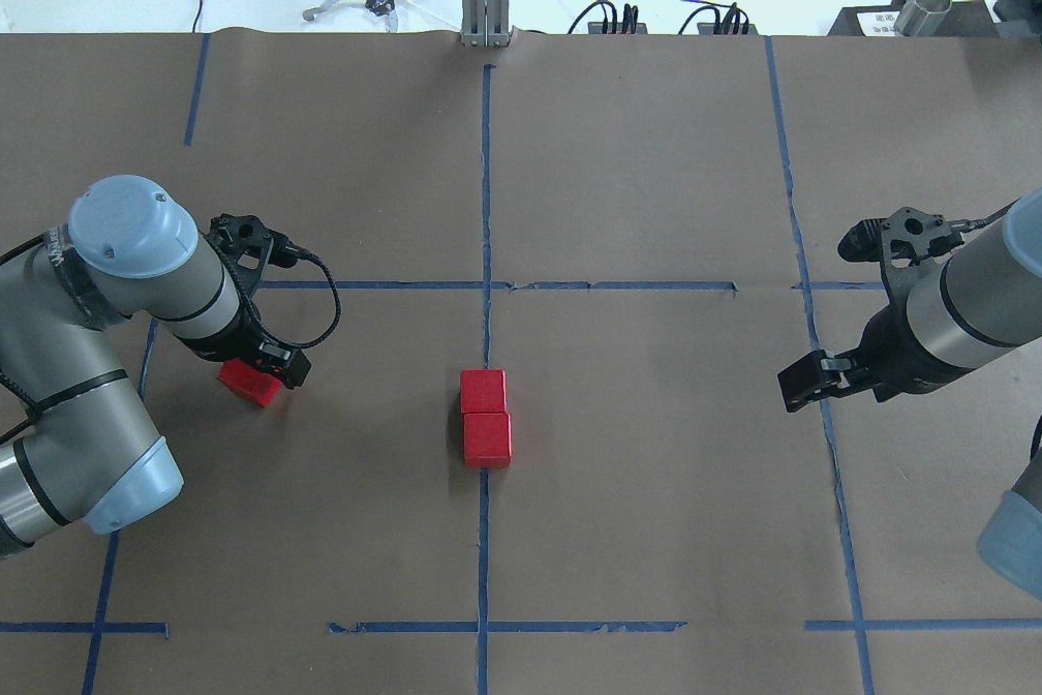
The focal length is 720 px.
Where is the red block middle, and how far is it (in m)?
(482, 389), 0.794 m
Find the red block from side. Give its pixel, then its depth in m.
(487, 435), 0.779 m
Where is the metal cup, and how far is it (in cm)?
(916, 18), 107.8 cm
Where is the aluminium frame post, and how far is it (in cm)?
(485, 23), 99.2 cm
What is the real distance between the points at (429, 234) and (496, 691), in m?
0.54
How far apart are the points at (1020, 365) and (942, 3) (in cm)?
57.8
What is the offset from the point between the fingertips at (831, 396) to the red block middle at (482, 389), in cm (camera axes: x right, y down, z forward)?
-33.7, -0.4, 10.4
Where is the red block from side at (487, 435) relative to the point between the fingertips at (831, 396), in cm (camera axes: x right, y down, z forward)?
-33.1, 4.5, 8.8
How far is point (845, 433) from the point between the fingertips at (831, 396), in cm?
16.5
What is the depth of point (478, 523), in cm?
79.4
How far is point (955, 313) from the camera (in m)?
0.48
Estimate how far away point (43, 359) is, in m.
0.52
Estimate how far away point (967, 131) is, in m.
0.98
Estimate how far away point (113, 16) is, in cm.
118.8
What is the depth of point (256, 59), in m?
1.02
